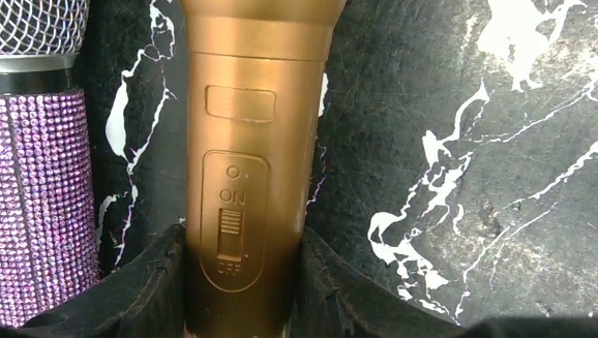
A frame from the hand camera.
The actual distance between the spot at pixel (171,59) and the spot at pixel (438,283) is close to 11.3 centimetres.
The distance between the lens and the spot at pixel (439,283) is 14.7 centimetres.
When the spot at pixel (149,273) and the spot at pixel (438,283) are compared by camera distance, the farther is the spot at pixel (438,283).
